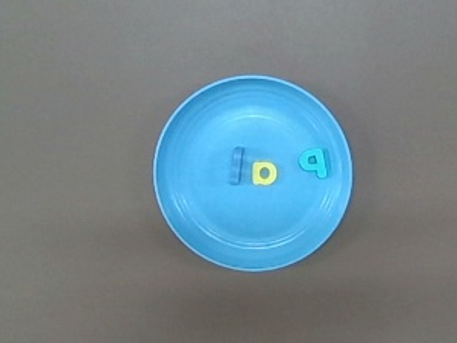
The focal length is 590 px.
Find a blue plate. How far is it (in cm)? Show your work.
Position in the image: (252, 161)
Edges: (154, 173), (351, 173)
Size in pixels = 351 − 154 = 197 px
Physical size ≈ 19.8 cm
Distance = focal length × physical size ÷ size in pixels = 590 × 19.8 ÷ 197 = 59.3 cm
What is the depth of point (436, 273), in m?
0.633
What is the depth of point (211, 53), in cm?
58.9
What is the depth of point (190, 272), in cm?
63.3
